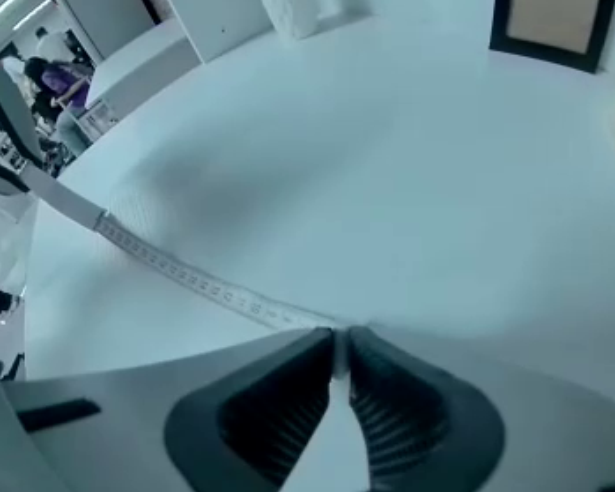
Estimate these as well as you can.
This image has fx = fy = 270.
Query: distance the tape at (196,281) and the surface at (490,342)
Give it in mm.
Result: 160 mm
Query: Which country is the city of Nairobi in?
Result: Kenya
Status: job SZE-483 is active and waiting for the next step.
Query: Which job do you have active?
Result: SZE-483
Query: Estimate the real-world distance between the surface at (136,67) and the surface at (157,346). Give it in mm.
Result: 923 mm
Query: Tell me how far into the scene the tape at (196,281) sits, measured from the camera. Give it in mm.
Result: 163 mm
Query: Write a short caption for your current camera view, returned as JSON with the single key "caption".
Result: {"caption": "A gripper holds the end of a strip with printed markings over a pale tabletop."}
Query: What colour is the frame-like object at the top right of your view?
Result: Its border is black.
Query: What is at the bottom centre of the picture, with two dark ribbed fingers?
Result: Your gripper
